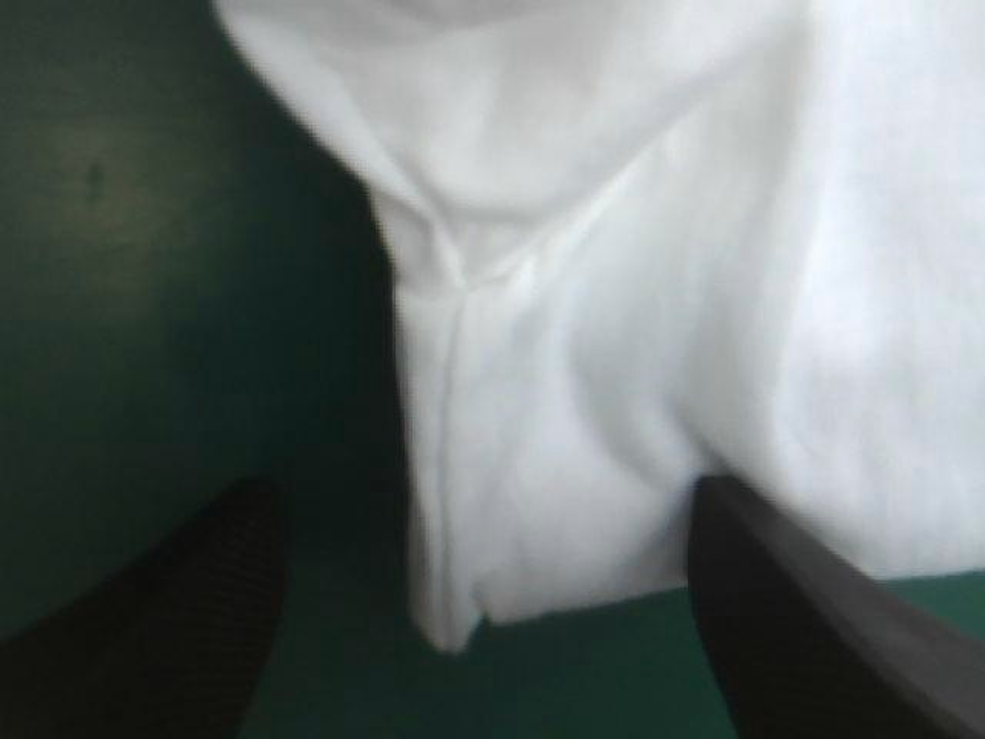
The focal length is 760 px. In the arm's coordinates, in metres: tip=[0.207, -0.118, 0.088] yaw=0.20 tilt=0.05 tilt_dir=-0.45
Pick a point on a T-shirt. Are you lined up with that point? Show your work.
T-shirt: at (682, 227)
Spot straight below the gripper: (495, 531)
Error right in the picture: about 0.028 m
Error up in the picture: about 0.046 m
Picture right, in the arm's axes = (cos(yaw), sin(yaw)) = (cos(0.20), sin(0.20)) = (0.980, 0.199)
Picture up, in the arm's axes = (-sin(yaw), cos(yaw)) = (-0.199, 0.980)
Move = error right * picture right + error up * picture up = 0.028 * (0.980, 0.199) + 0.046 * (-0.199, 0.980) = (0.018, 0.051) m
New position = tip + move = (0.207, -0.118) + (0.018, 0.051) = (0.225, -0.067) m
Length of the move = sqrt(0.018^2 + 0.051^2) = 0.054 m
Lined up (within 0.02 m)? 0.054 >= 0.02, so no
